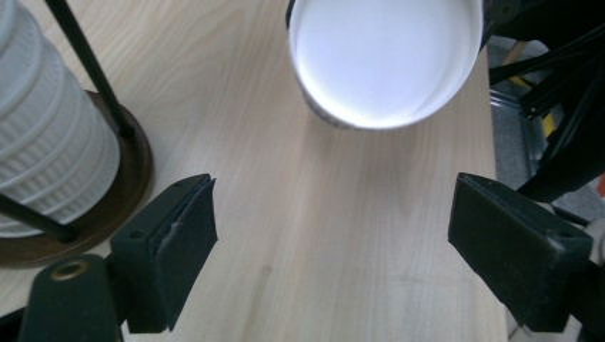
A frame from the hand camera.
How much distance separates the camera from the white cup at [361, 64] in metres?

0.101 metres

